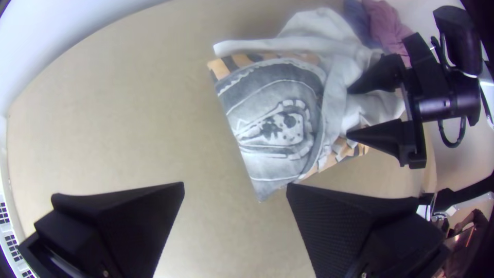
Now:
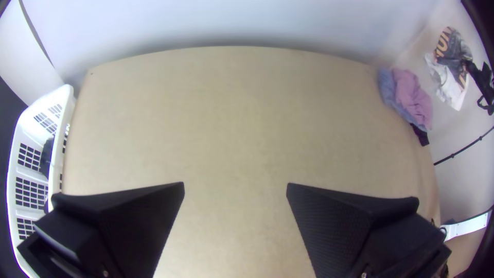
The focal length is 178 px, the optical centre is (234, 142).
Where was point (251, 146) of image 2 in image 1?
[148, 160]
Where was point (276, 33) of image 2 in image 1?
out of view
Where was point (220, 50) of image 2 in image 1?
[108, 30]
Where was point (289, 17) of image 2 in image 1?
out of view
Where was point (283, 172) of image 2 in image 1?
[201, 187]
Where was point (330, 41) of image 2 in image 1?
out of view
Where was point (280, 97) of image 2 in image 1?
[185, 67]
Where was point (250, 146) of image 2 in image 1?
[147, 161]
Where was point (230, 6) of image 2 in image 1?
out of view
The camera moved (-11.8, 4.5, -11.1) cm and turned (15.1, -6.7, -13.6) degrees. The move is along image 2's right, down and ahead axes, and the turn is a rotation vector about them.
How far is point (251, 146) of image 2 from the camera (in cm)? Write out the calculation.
Match in image 1: (148, 160)
Lens distortion: too large to triangulate
Estimated depth ~ 30.8 cm
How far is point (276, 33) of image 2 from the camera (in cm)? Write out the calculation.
Match in image 1: out of view, so can't triangulate
Estimated depth ~ 55.7 cm
